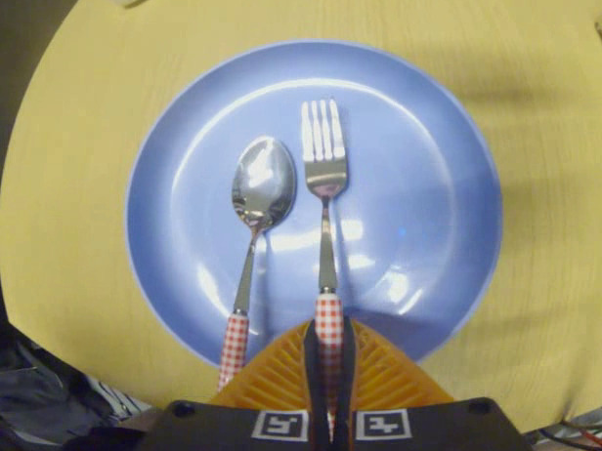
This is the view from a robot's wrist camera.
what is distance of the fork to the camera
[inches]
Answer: 6.7 in or so.
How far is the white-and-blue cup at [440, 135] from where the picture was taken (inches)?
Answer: I can't answer that: there isn't a white-and-blue cup in the photo.
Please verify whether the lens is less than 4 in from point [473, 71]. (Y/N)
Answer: N
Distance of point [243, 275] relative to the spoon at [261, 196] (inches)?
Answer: Around 2.1 in.
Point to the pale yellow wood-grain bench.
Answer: [582, 225]
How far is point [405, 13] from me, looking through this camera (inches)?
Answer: The camera is 7.2 in from point [405, 13].
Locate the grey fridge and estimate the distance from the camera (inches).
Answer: This image doesn't seem to have a grey fridge in it.
